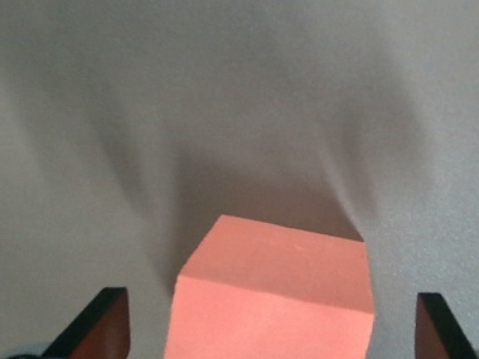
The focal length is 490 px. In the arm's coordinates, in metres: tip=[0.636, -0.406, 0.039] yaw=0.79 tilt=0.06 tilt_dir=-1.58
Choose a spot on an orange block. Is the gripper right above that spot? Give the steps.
Orange block: pixel (269, 329)
Where the gripper would land: (273, 317)
Gap right in the picture ≈ 0.001 m
Gap up in the picture ≈ 0.004 m
Picture right, in the arm's axes = (cos(yaw), sin(yaw)) = (cos(0.79), sin(0.79)) = (0.704, 0.710)
Picture up, in the arm's axes = (-sin(yaw), cos(yaw)) = (-0.710, 0.704)
Move = gap right · picture right + gap up · picture up = 0.001 · (0.704, 0.710) + 0.004 · (-0.710, 0.704) = (-0.002, 0.004) m
Goal = tip + move = (0.636, -0.406) + (-0.002, 0.004) = (0.634, -0.402) m
Distance to move = √((-0.002)² + 0.004²) = 0.004 m
Lined up (within 0.02 m)? 0.004 < 0.02, so yes
